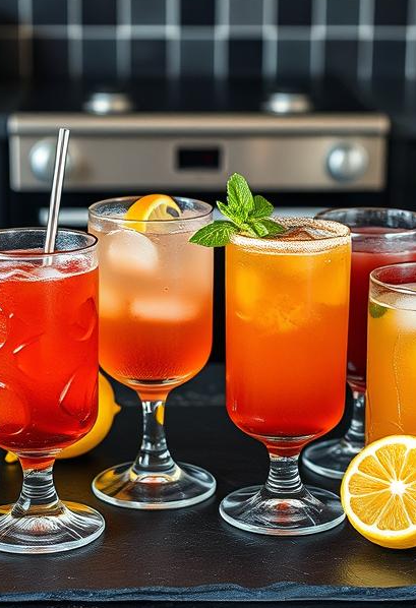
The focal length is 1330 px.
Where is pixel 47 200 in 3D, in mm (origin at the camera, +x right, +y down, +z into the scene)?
(-338, -217, 2791)

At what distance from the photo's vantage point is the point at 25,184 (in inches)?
110

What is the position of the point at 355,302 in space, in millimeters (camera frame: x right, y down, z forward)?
(136, -2, 1233)

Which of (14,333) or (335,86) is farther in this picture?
(335,86)

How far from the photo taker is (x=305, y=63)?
136 inches

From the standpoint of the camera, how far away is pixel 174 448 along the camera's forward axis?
51.1 inches

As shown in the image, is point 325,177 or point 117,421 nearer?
point 117,421

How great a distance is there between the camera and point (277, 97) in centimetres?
292

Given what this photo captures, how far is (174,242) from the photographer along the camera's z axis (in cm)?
114

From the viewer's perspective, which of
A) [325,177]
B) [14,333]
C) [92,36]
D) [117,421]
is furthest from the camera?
[92,36]

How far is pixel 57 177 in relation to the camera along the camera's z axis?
1046mm

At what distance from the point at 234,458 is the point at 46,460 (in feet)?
0.77

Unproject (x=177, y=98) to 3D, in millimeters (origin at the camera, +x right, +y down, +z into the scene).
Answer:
(-71, -482, 3097)

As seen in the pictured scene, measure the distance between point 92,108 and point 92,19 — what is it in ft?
1.97

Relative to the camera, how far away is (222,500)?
3.80 feet

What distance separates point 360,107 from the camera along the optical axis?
2914 mm

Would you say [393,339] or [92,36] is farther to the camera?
[92,36]

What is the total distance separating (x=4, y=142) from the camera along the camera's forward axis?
9.14 ft

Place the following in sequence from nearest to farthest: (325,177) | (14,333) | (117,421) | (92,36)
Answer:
(14,333)
(117,421)
(325,177)
(92,36)

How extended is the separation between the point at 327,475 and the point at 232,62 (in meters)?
2.34

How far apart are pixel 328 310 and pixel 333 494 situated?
0.18 meters

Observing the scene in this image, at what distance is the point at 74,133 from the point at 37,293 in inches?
70.5

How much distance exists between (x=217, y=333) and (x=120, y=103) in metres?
0.68
